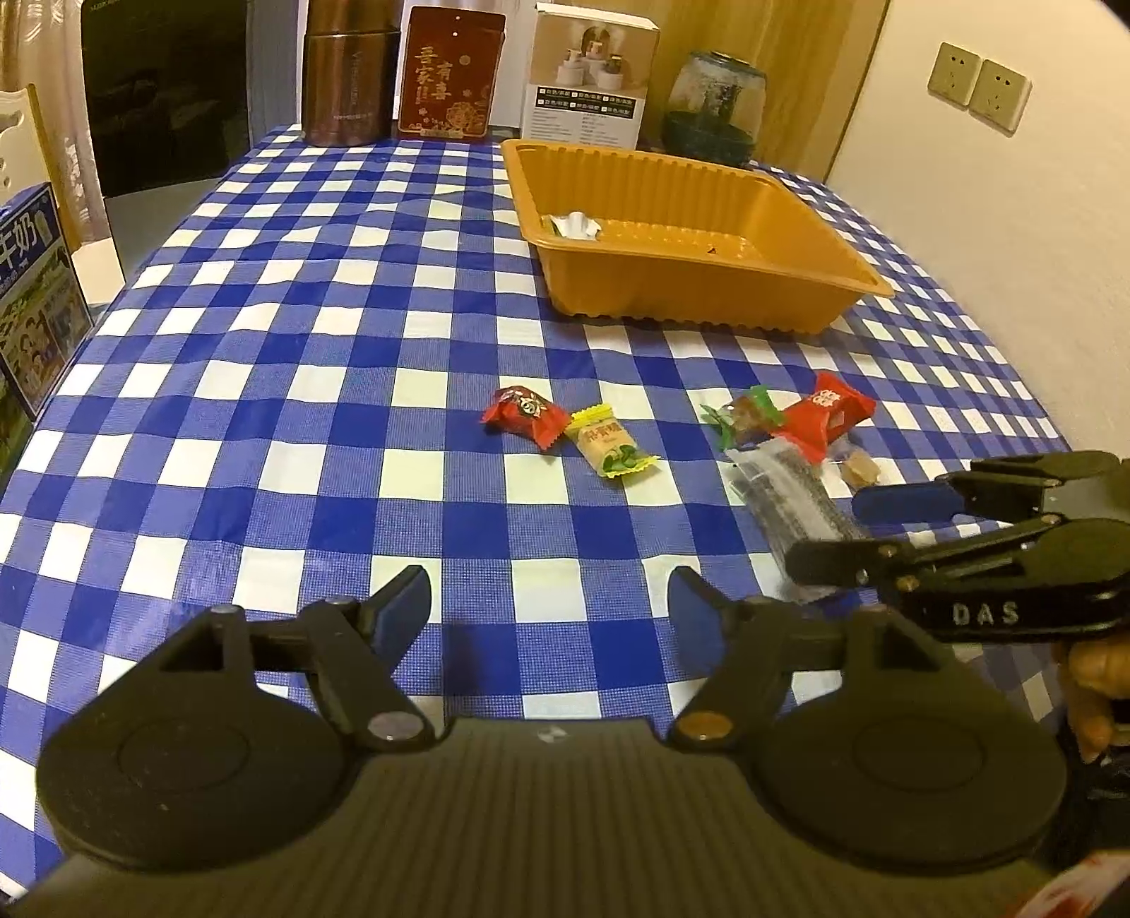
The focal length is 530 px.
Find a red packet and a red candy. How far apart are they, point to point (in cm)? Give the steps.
Red packet: at (827, 414), depth ≈ 26.4 cm
Red candy: at (527, 414), depth ≈ 24.4 cm
Gap across the image ≈ 16.5 cm
Depth gap = 26.4 - 24.4 = 2.0 cm
Distance = sqrt(gap across the image^2 + depth gap^2) = sqrt(16.5^2 + 2.0^2) = 16.6 cm
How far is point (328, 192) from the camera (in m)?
0.417
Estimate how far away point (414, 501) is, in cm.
22.1
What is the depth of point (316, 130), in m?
0.486
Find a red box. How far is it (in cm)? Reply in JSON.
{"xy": [449, 71], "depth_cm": 48.0}
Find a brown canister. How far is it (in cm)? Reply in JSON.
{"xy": [350, 78], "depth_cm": 44.9}
